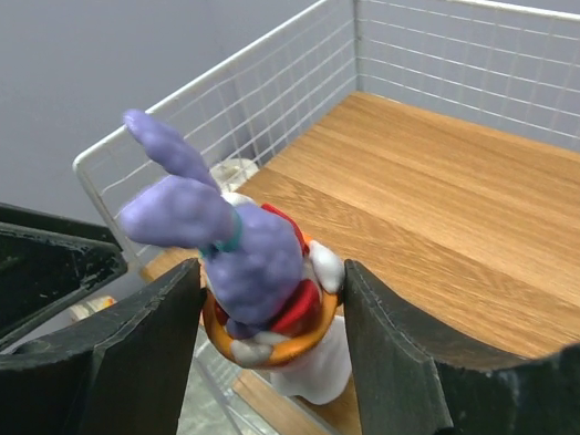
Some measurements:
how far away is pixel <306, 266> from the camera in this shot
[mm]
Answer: 136 mm from the camera.
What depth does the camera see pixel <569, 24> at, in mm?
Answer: Close to 203 mm.
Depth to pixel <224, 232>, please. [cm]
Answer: Looks like 10.4 cm.
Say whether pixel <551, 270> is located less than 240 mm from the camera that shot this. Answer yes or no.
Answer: Yes
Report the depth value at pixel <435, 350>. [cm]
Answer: Depth: 7.4 cm.
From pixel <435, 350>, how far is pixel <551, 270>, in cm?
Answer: Straight line: 13.9 cm.
